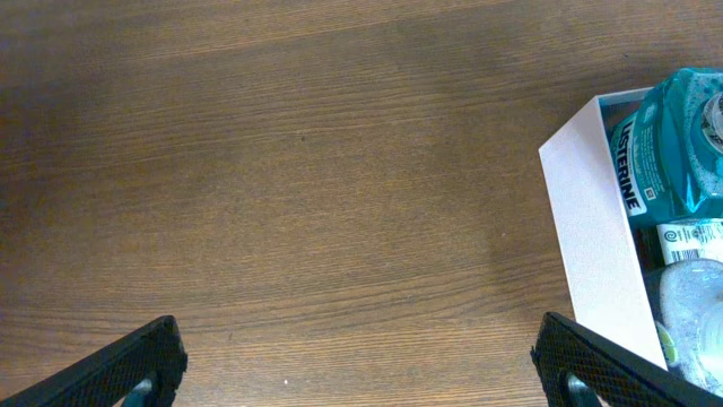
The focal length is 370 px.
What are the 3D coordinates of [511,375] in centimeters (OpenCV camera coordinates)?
(11.4, 13.1, 27.8)

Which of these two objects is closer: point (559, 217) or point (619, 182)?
point (619, 182)

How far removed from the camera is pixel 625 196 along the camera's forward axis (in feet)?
0.690

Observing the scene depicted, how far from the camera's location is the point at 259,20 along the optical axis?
37.1 centimetres

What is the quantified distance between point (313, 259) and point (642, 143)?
0.240 m

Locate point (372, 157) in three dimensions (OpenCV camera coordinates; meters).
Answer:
(0.009, -0.042, 0.326)

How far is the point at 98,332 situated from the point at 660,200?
0.427m

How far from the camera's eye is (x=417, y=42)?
0.345 metres

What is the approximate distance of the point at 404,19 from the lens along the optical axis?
1.154 feet

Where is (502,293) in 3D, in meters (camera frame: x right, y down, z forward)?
(0.111, 0.071, 0.291)

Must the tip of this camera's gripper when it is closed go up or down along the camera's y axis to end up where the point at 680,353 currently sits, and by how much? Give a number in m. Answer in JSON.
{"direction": "down", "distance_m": 0.042}

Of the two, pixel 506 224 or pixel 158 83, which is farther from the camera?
pixel 158 83

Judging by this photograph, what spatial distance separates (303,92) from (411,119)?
0.349 feet

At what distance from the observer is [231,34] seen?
371 mm

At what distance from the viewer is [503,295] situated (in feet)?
0.954

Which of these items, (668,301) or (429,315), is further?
(429,315)

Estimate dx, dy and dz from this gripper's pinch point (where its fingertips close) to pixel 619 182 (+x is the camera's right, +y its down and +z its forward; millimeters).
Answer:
(152, -47, 118)

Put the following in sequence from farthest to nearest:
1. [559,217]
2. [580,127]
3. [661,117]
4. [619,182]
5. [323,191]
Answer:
[323,191], [559,217], [580,127], [619,182], [661,117]

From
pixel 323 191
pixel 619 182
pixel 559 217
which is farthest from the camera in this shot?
pixel 323 191

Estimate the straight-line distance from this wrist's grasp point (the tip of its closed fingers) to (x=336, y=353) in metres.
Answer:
0.220

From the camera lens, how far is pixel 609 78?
12.48 inches

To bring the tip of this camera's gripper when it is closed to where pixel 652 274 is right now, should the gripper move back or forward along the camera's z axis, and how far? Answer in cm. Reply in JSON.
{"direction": "forward", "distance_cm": 10.8}

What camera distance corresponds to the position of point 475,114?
12.75 inches

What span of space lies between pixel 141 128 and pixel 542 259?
388 millimetres

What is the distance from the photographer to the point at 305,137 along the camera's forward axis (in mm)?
338

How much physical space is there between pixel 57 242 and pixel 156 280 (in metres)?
0.113

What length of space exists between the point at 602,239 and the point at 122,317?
38.5cm
